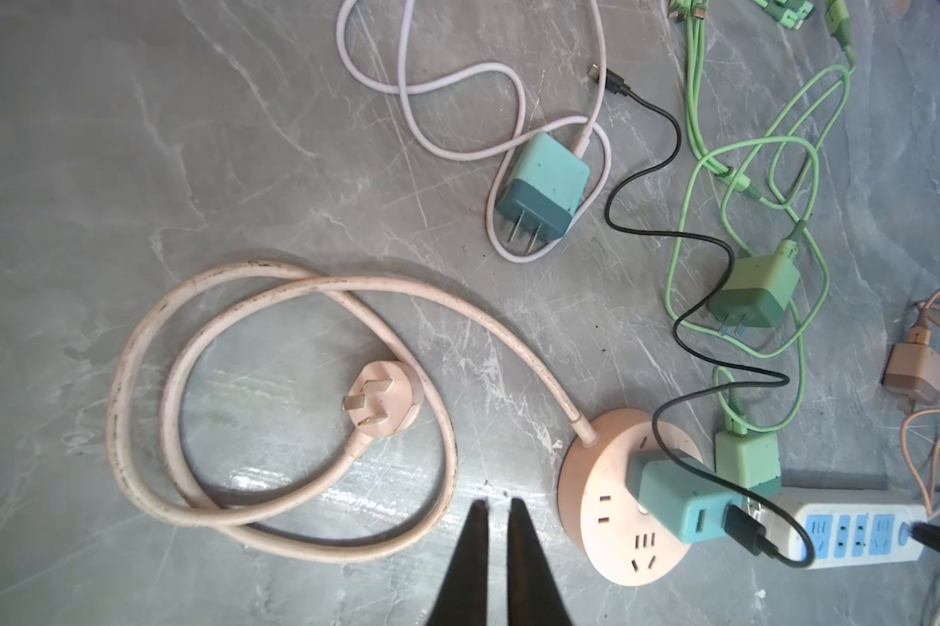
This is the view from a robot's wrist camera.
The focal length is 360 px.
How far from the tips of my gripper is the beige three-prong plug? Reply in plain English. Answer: From the fingertips, the distance to the beige three-prong plug comes to 11 cm.
